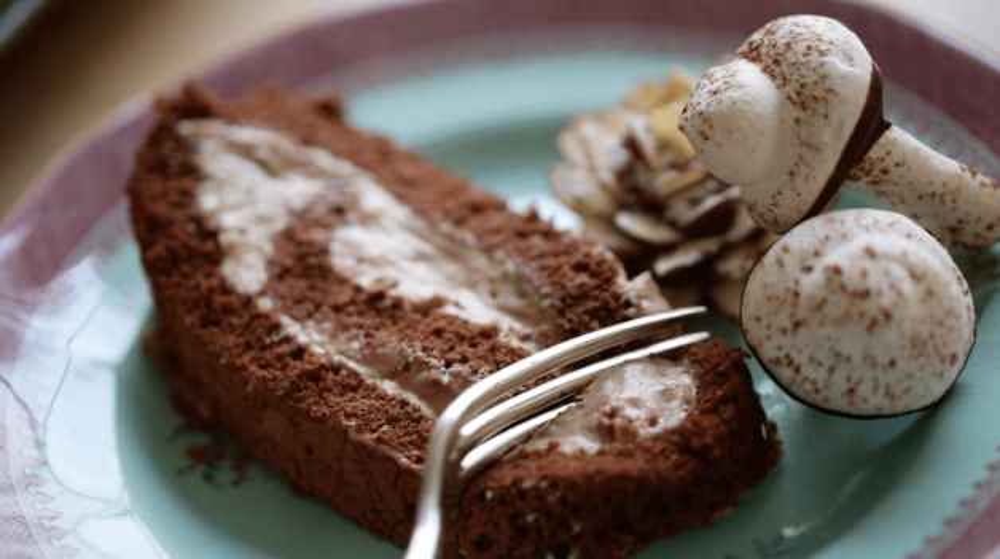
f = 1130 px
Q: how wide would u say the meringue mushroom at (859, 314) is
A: 0.031 meters
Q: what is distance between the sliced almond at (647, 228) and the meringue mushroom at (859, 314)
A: 0.053 meters
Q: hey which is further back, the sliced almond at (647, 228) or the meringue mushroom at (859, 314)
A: the sliced almond
